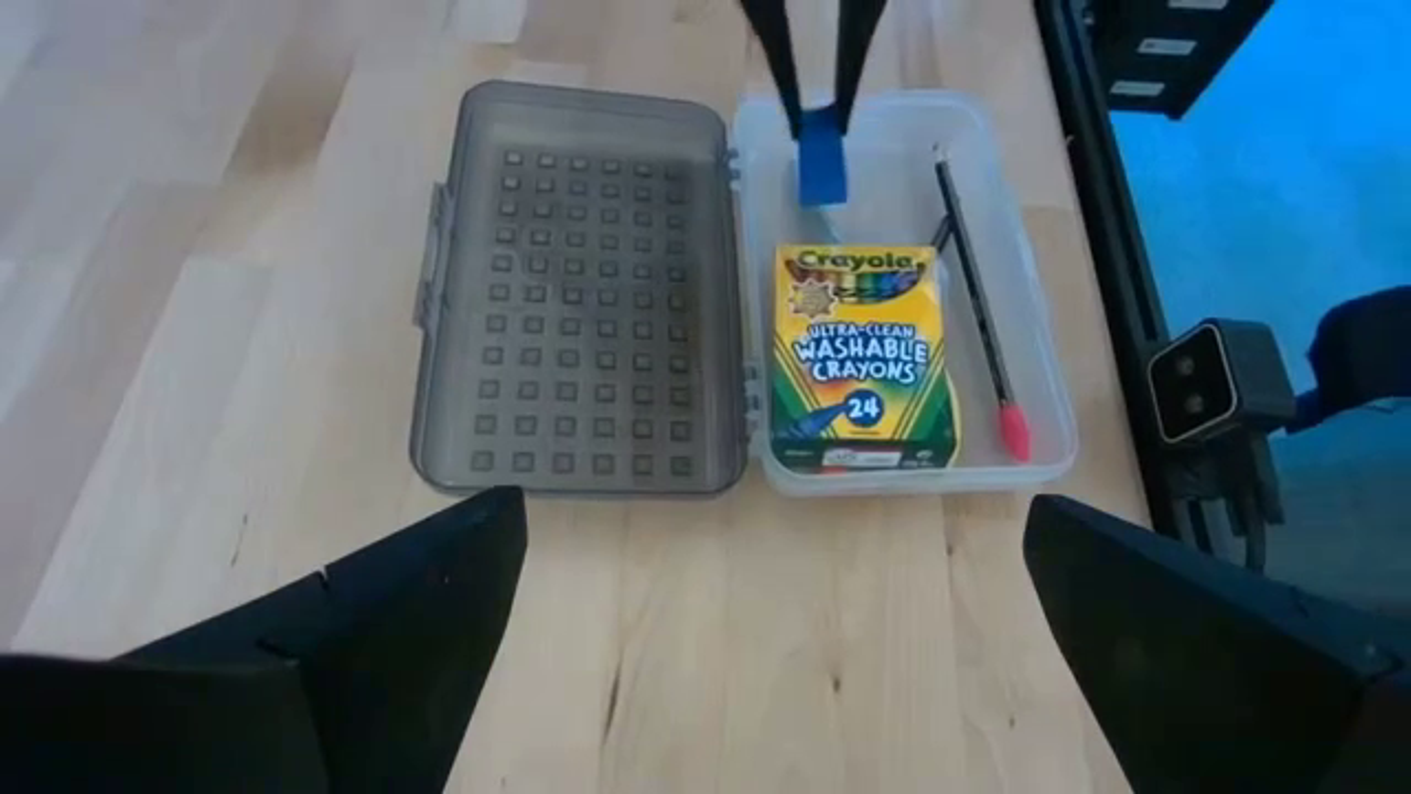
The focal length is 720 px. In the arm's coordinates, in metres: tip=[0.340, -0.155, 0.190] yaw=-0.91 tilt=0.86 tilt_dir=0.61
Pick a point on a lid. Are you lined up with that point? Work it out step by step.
Lid: at (580, 382)
Spot straight below the gripper: (710, 693)
Gap right in the image ≈ -0.061 m
Gap up in the image ≈ 0.131 m
Image right, in the arm's axes = (cos(yaw), sin(yaw)) = (cos(-0.91), sin(-0.91)) = (0.614, -0.790)
Image up, in the arm's axes = (-sin(yaw), cos(yaw)) = (0.790, 0.614)
Move = gap right · image right + gap up · image up = -0.061 · (0.614, -0.790) + 0.131 · (0.790, 0.614) = (0.066, 0.129) m
Goal = tip + move = (0.340, -0.155) + (0.066, 0.129) = (0.406, -0.026) m
Distance to move = √(0.066² + 0.129²) = 0.145 m
Lined up (within 0.02 m)? 0.145 ≥ 0.02, so no
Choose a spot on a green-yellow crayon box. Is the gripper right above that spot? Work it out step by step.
Green-yellow crayon box: at (865, 415)
Spot straight below the gripper: (710, 693)
Gap right in the image ≈ 0.057 m
Gap up in the image ≈ 0.095 m
Image right, in the arm's axes = (cos(yaw), sin(yaw)) = (cos(-0.91), sin(-0.91)) = (0.614, -0.790)
Image up, in the arm's axes = (-sin(yaw), cos(yaw)) = (0.790, 0.614)
Move = gap right · image right + gap up · image up = 0.057 · (0.614, -0.790) + 0.095 · (0.790, 0.614) = (0.110, 0.013) m
Goal = tip + move = (0.340, -0.155) + (0.110, 0.013) = (0.450, -0.142) m
Distance to move = √(0.110² + 0.013²) = 0.111 m
Lined up (within 0.02 m)? 0.111 ≥ 0.02, so no
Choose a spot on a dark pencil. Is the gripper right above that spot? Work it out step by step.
Dark pencil: at (953, 223)
Spot straight below the gripper: (710, 693)
Gap right in the image ≈ 0.125 m
Gap up in the image ≈ 0.226 m
Image right, in the arm's axes = (cos(yaw), sin(yaw)) = (cos(-0.91), sin(-0.91)) = (0.614, -0.790)
Image up, in the arm's axes = (-sin(yaw), cos(yaw)) = (0.790, 0.614)
Move = gap right · image right + gap up · image up = 0.125 · (0.614, -0.790) + 0.226 · (0.790, 0.614) = (0.255, 0.040) m
Goal = tip + move = (0.340, -0.155) + (0.255, 0.040) = (0.595, -0.115) m
Distance to move = √(0.255² + 0.040²) = 0.258 m
Lined up (within 0.02 m)? 0.258 ≥ 0.02, so no
